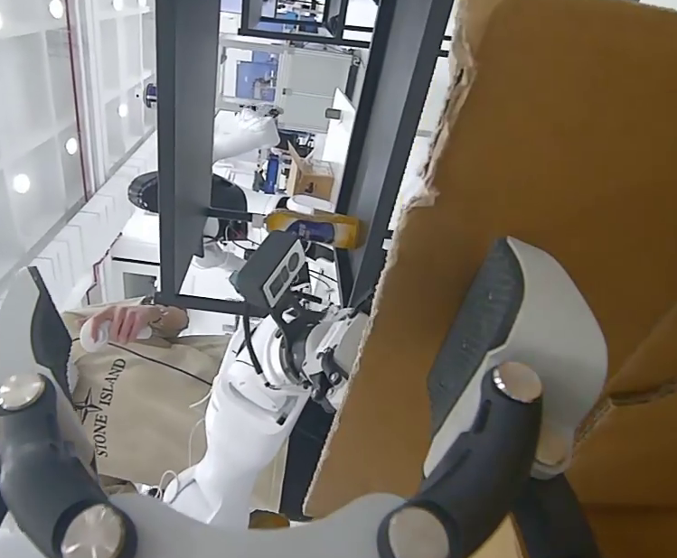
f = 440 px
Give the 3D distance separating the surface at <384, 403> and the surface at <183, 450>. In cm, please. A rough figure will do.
My estimate is 74 centimetres.
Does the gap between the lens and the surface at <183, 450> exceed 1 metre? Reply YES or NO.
NO
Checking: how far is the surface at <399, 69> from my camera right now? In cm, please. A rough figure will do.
Somewhere near 64 centimetres.
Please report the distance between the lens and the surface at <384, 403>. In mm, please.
The camera is 160 millimetres from the surface at <384, 403>.
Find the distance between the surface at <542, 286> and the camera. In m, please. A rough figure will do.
Its depth is about 0.09 metres.
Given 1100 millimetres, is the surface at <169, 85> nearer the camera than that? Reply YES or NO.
YES
